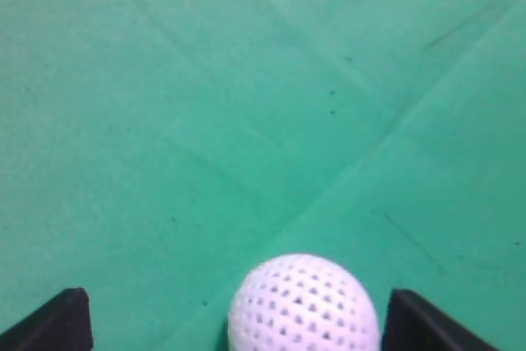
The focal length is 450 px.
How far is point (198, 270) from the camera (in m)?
0.14
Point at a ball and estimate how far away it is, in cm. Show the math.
Location: (304, 331)
Edge pixels: (228, 332), (379, 332)
Apparent span = 379 - 228 = 151 px
Physical span ~ 3.9 cm
Distance = focal length * physical span / apparent span = 450 * 3.9 / 151 = 11.6 cm
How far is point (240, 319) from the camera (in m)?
0.12
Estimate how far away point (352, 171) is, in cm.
14.8
